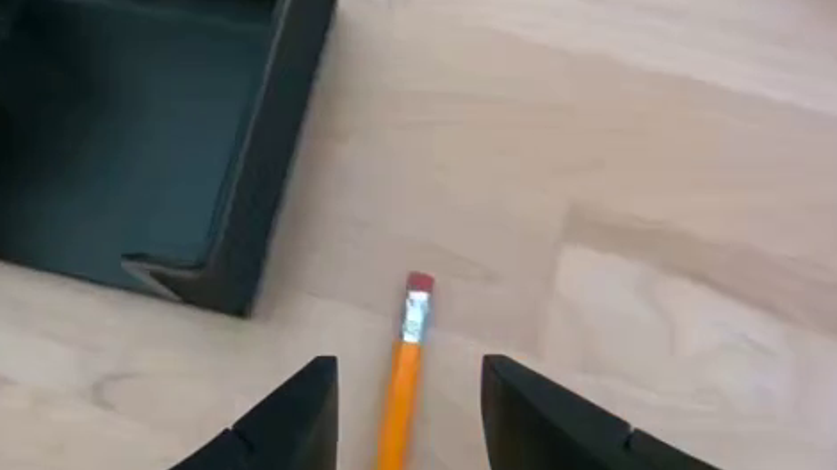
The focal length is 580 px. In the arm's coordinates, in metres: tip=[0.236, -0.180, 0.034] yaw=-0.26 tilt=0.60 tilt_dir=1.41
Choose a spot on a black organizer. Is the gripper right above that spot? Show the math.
Black organizer: pixel (47, 118)
Going straight down, the gripper lands at: (402, 390)
Gap right in the image ≈ -0.107 m
Gap up in the image ≈ 0.081 m
Image right, in the arm's axes = (cos(yaw), sin(yaw)) = (cos(-0.26), sin(-0.26)) = (0.966, -0.257)
Image up, in the arm's axes = (-sin(yaw), cos(yaw)) = (0.257, 0.966)
Move = gap right * image right + gap up * image up = -0.107 * (0.966, -0.257) + 0.081 * (0.257, 0.966) = (-0.083, 0.106) m
Target = tip + move = (0.236, -0.180) + (-0.083, 0.106) = (0.153, -0.074) m
Distance to move = sqrt((-0.083)^2 + 0.106^2) = 0.135 m
Lined up (within 0.02 m)? 0.135 >= 0.02, so no
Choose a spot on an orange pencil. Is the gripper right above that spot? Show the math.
Orange pencil: pixel (392, 429)
Going straight down, the gripper lands at: (402, 390)
Gap right in the image ≈ -0.003 m
Gap up in the image ≈ -0.010 m
Image right, in the arm's axes = (cos(yaw), sin(yaw)) = (cos(-0.26), sin(-0.26)) = (0.966, -0.257)
Image up, in the arm's axes = (-sin(yaw), cos(yaw)) = (0.257, 0.966)
Move = gap right * image right + gap up * image up = -0.003 * (0.966, -0.257) + (-0.010) * (0.257, 0.966) = (-0.005, -0.009) m
Target = tip + move = (0.236, -0.180) + (-0.005, -0.009) = (0.231, -0.189) m
Distance to move = sqrt((-0.005)^2 + (-0.009)^2) = 0.010 m
Lined up (within 0.02 m)? 0.010 < 0.02, so yes
